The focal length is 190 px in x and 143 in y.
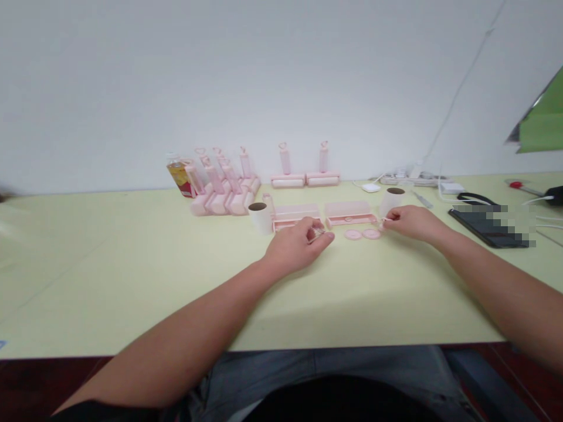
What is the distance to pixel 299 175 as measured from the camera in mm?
652

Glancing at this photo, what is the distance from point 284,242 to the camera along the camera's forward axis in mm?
284

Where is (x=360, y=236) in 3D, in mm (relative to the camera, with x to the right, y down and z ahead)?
(181, 77, 417)

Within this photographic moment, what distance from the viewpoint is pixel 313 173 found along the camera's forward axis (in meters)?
0.65

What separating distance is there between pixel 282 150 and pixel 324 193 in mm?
219

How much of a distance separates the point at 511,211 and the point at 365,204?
39.1cm

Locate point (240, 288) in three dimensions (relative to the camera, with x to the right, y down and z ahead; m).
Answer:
(-0.054, 0.137, 0.259)

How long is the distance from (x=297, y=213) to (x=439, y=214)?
14.76 inches

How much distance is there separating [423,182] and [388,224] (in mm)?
387

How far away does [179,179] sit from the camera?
2.078 feet

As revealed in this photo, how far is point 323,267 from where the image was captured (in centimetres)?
36.3

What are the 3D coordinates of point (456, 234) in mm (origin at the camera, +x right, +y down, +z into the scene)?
(283, 51, 281)

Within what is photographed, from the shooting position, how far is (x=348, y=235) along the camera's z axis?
420 mm

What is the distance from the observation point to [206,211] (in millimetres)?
552

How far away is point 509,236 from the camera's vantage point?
35.8 centimetres

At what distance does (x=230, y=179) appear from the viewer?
21.36 inches
